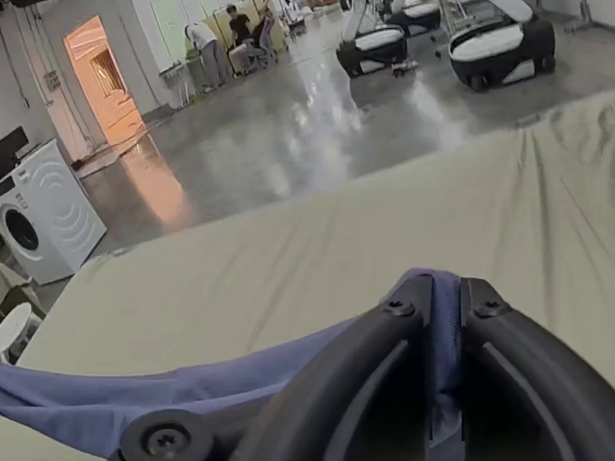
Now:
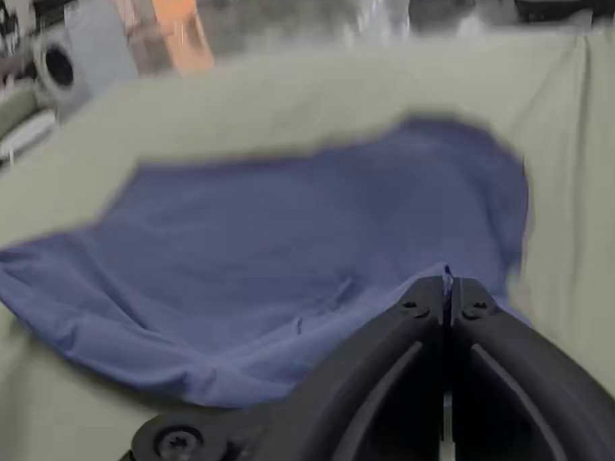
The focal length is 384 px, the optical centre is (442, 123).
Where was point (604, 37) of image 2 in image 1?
[553, 133]
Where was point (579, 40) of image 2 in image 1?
[528, 146]
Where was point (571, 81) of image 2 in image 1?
[532, 225]
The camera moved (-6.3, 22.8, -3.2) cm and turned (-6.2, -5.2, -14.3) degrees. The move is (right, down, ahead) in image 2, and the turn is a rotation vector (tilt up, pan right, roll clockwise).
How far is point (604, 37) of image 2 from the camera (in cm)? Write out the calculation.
Same point in image 1: (553, 133)
Lens distortion: too large to triangulate
Depth ≈ 91.0 cm
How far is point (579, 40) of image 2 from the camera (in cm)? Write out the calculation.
Same point in image 1: (528, 146)
Lens distortion: too large to triangulate
Depth ≈ 89.9 cm
